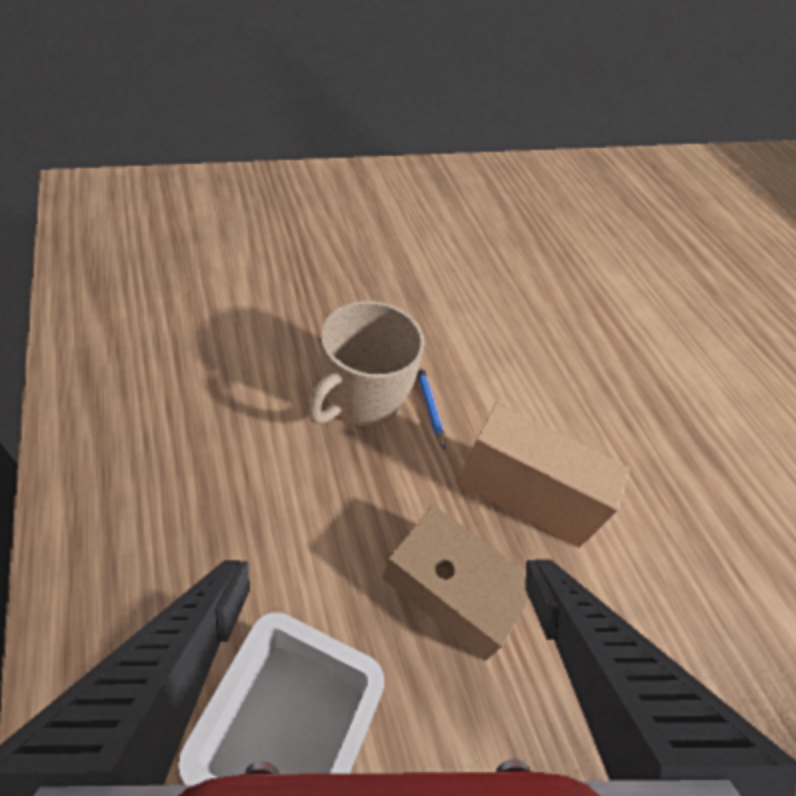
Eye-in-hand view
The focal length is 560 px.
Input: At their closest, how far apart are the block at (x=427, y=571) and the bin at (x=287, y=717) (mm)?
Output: 59
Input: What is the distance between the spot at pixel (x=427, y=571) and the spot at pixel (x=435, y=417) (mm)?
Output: 152
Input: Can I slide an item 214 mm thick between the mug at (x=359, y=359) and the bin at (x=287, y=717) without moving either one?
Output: No.
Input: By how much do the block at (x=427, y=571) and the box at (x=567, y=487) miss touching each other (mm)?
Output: 48
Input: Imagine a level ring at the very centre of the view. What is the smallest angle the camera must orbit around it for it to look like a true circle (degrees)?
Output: 38
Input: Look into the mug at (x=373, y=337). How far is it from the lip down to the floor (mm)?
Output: 73
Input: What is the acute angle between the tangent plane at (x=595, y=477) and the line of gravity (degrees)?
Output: 90
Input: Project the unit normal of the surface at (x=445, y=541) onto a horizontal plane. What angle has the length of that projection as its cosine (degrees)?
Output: 90
